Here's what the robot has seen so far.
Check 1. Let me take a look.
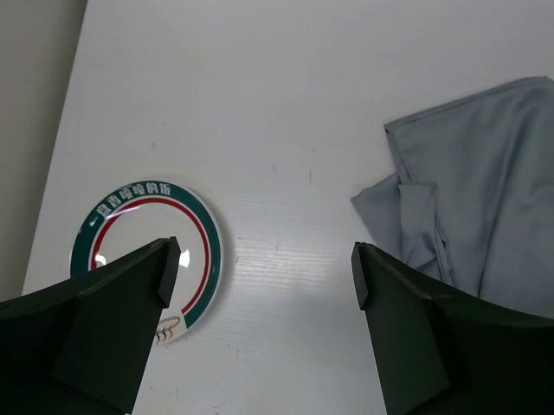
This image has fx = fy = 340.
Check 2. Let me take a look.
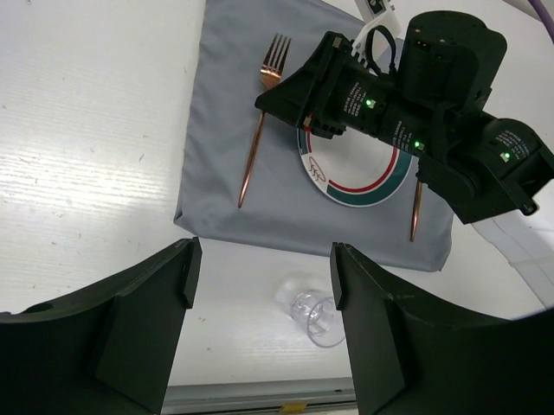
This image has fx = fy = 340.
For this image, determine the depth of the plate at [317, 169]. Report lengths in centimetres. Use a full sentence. In this image, the depth of the plate at [317, 169] is roughly 47.6 centimeters.
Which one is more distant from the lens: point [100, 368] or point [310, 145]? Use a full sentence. Between point [310, 145] and point [100, 368], the one that lies farther from the camera is point [310, 145].
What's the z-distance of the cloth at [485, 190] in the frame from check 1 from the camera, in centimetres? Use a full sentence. Measured from the camera, the cloth at [485, 190] in the frame from check 1 is 37.2 centimeters away.
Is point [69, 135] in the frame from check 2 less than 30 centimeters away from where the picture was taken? no
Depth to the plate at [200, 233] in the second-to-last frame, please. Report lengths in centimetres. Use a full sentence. The distance between the lens and the plate at [200, 233] in the second-to-last frame is 41.8 centimeters.
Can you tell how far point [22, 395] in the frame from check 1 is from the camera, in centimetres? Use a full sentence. The camera is separated from point [22, 395] in the frame from check 1 by 6.8 centimeters.
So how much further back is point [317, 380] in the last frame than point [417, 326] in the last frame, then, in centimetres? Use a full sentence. The difference in camera distance, point [317, 380] in the last frame minus point [417, 326] in the last frame, is 42.9 centimeters.
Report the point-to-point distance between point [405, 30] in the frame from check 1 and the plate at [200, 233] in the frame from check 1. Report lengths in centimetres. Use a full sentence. Measured point to point, point [405, 30] in the frame from check 1 and the plate at [200, 233] in the frame from check 1 are 36.4 centimeters apart.
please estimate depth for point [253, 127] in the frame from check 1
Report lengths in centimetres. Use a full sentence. Judging by eye, point [253, 127] in the frame from check 1 is 43.7 centimeters from the camera.
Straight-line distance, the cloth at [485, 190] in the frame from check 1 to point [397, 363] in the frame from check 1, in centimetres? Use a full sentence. The distance separating the cloth at [485, 190] in the frame from check 1 and point [397, 363] in the frame from check 1 is roughly 34.0 centimeters.
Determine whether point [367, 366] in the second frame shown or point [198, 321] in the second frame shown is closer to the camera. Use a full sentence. Between point [367, 366] in the second frame shown and point [198, 321] in the second frame shown, the one more in the foreground is point [367, 366] in the second frame shown.
